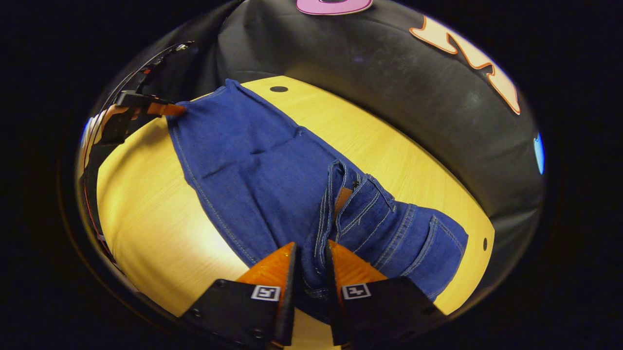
What's the depth of the surface at [280, 240] in this frame?
1. 4.0 inches
2. 5.9 inches
3. 12.8 inches
4. 8.7 inches
2.
Estimate depth: the surface at [213, 79].
1. 31.9 inches
2. 100.6 inches
3. 18.0 inches
4. 56.7 inches
3.
Say which is more distant from the camera: the surface at [375, 122] or the surface at [262, 213].
1. the surface at [375, 122]
2. the surface at [262, 213]
1.
Figure out whether the surface at [257, 172] or the surface at [217, 276] is nearer the camera.
1. the surface at [217, 276]
2. the surface at [257, 172]
1.
I'd like the distance from the camera to the surface at [424, 117].
1. 10.6 inches
2. 16.3 inches
1.
Quick check: how far is the surface at [213, 79] from the surface at [217, 276]?
1. 18.7 inches
2. 89.4 inches
3. 53.1 inches
4. 31.5 inches
4.
